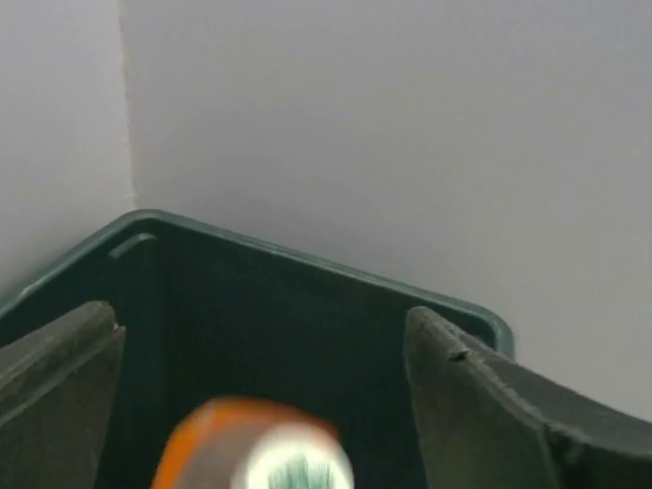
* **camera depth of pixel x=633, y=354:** 0.40 meters
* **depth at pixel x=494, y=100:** 0.35 meters
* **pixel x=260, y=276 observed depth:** 0.39 meters
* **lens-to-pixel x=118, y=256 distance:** 0.38 meters
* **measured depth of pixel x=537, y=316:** 0.41 meters
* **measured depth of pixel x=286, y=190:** 0.43 meters
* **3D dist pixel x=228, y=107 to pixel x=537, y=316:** 0.26 meters
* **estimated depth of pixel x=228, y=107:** 0.41 meters
